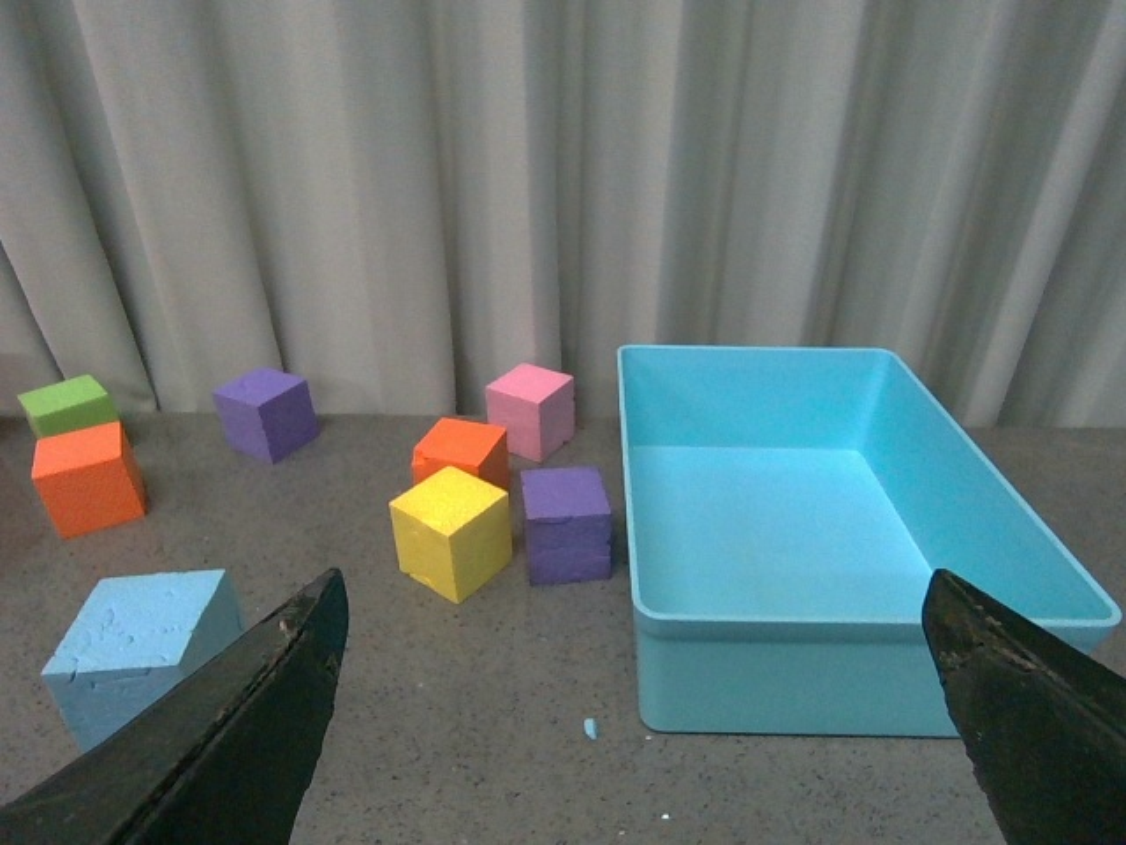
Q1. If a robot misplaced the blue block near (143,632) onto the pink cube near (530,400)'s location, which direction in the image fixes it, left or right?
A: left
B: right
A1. A

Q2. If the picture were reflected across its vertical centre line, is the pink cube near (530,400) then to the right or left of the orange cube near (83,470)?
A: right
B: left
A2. B

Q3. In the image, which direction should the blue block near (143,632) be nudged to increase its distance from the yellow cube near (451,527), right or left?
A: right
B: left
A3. B

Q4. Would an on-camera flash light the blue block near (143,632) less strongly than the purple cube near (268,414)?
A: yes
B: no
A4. B

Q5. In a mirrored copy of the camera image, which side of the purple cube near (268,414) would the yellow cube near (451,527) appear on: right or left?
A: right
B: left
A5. B

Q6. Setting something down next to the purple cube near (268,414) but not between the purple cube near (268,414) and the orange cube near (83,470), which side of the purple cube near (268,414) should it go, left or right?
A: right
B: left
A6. A

